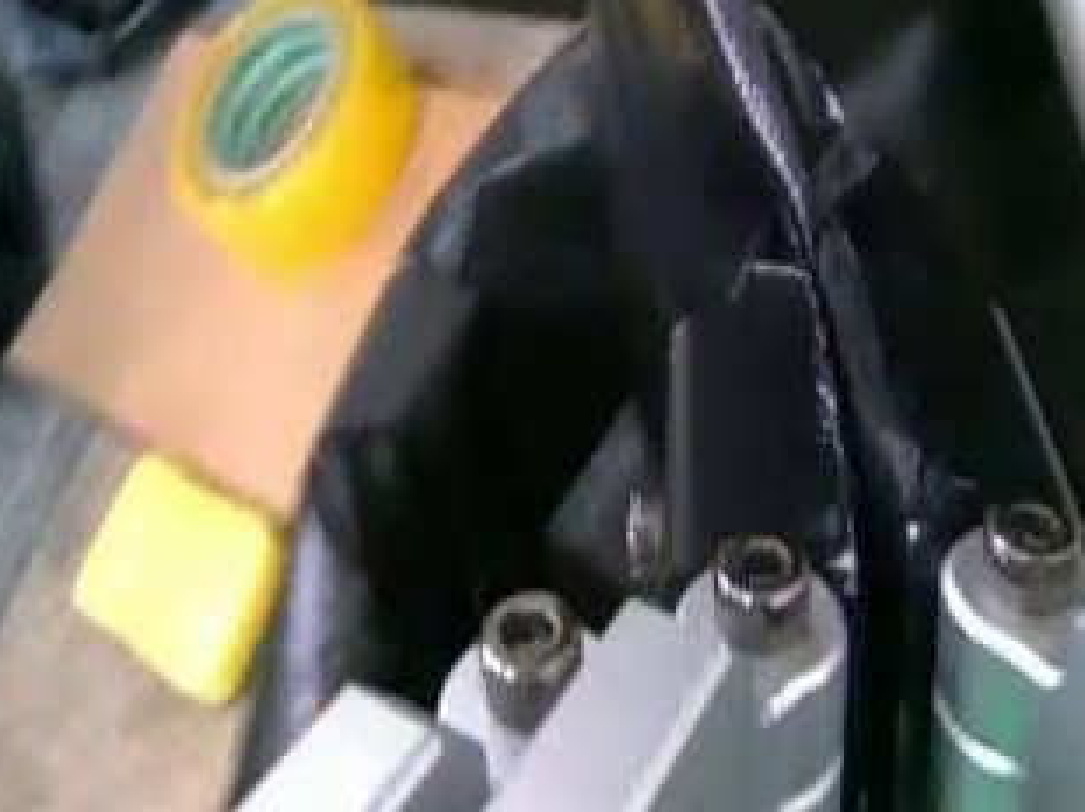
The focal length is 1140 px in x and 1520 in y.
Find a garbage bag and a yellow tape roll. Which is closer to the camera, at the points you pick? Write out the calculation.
Garbage bag: at (778, 225), depth ≈ 12.6 cm
Yellow tape roll: at (302, 96), depth ≈ 61.5 cm
Depths: 12.6 < 61.5
Closer: garbage bag
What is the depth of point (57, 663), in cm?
60.6
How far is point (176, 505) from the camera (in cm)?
57.5
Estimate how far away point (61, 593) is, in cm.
62.7
